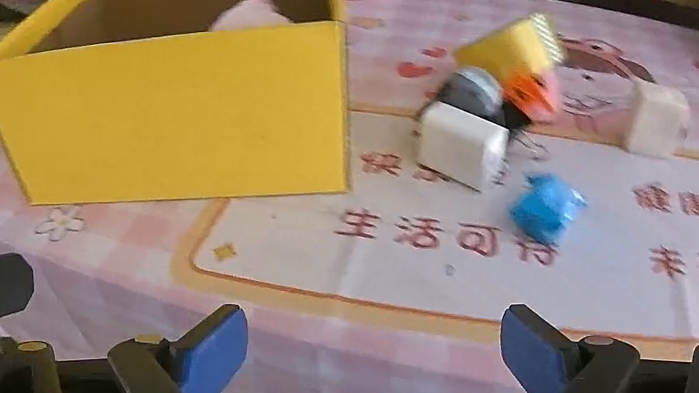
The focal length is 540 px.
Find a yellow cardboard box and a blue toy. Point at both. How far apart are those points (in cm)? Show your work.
Yellow cardboard box: pixel (170, 112), depth ≈ 30.1 cm
Blue toy: pixel (546, 207), depth ≈ 30.5 cm
Offset in the image plane ≈ 23.1 cm
Depth offset = 30.5 - 30.1 = 0.4 cm
Total distance = sqrt(offset in the image plane^2 + depth offset^2) = sqrt(23.1^2 + 0.4^2) = 23.1 cm
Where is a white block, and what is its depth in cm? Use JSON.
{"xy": [461, 145], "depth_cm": 33.8}
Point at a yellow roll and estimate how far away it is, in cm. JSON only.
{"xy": [514, 48], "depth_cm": 38.5}
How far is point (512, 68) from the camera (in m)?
0.389
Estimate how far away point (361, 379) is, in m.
0.263
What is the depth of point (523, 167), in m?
0.370
